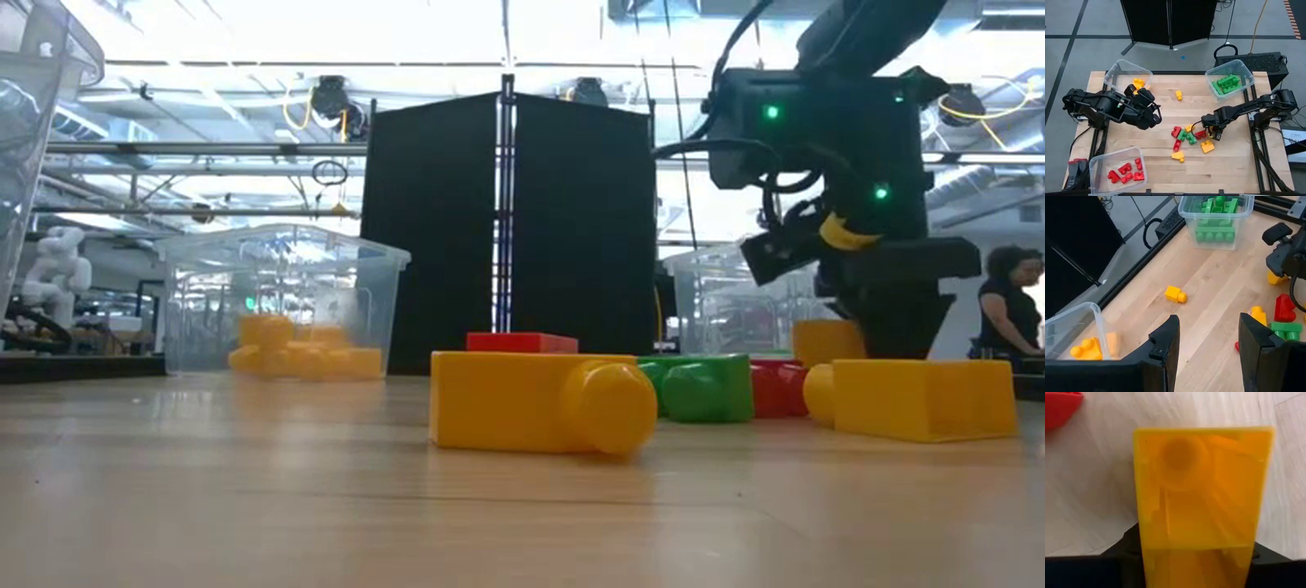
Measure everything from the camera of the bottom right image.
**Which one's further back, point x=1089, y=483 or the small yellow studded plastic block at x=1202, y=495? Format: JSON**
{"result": "point x=1089, y=483"}

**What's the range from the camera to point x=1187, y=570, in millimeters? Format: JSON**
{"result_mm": 65}

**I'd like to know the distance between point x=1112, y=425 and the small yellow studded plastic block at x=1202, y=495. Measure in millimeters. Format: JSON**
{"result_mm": 61}

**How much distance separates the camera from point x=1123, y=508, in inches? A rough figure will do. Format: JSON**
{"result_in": 4}

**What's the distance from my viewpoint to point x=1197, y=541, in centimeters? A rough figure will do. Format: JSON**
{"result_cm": 6}

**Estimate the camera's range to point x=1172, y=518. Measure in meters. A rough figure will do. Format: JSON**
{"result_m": 0.06}

